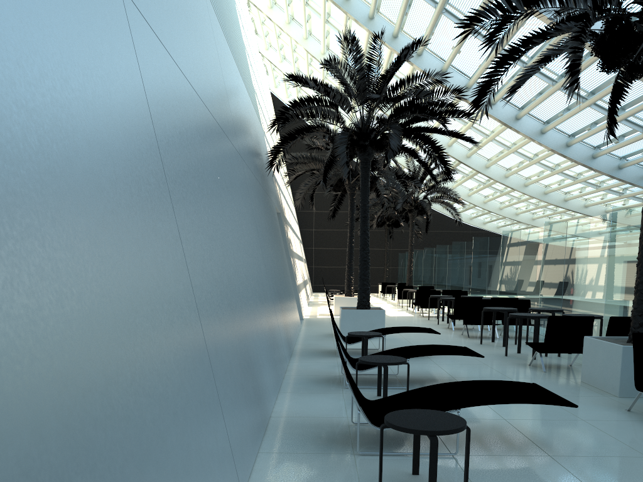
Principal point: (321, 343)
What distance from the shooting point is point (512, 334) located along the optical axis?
1361cm

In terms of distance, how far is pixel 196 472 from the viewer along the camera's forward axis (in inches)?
109

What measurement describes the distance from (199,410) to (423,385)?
4.80 m

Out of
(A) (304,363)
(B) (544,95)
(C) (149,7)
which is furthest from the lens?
(B) (544,95)

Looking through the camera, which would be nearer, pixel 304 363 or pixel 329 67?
pixel 304 363

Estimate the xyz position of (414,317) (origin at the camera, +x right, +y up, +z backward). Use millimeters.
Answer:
(3096, 855, -18298)

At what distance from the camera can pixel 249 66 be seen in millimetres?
16295

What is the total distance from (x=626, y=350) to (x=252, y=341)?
460 centimetres

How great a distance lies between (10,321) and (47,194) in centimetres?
56

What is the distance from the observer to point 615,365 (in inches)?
270

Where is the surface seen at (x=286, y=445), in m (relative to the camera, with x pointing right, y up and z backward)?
(-0.30, -0.90, -4.78)

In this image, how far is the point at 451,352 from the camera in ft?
23.7

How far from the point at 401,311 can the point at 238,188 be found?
14282mm

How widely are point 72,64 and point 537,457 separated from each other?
4.20 meters

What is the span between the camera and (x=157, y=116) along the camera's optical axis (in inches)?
138

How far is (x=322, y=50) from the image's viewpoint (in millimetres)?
23070

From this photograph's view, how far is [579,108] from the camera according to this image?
15380 millimetres

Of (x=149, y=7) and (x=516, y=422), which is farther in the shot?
(x=516, y=422)

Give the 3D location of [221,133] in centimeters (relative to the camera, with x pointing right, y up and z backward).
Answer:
(-120, 252, -657)

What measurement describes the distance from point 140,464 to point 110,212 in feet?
3.49

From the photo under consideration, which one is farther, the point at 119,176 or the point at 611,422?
the point at 611,422

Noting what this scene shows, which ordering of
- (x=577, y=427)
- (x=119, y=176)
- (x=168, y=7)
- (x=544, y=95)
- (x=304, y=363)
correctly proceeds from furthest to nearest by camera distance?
(x=544, y=95) > (x=304, y=363) > (x=577, y=427) > (x=168, y=7) > (x=119, y=176)

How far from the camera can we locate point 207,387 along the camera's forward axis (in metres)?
3.34
